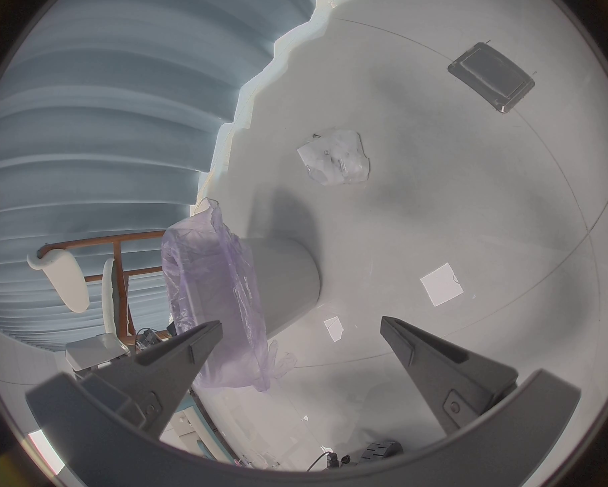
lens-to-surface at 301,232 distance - 36.1 cm.
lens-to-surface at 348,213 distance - 29.2 cm.
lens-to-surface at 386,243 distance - 24.9 cm.
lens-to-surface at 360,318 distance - 28.1 cm.
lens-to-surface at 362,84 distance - 24.1 cm.
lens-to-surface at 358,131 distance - 26.3 cm.
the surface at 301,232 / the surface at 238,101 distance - 53.6 cm.
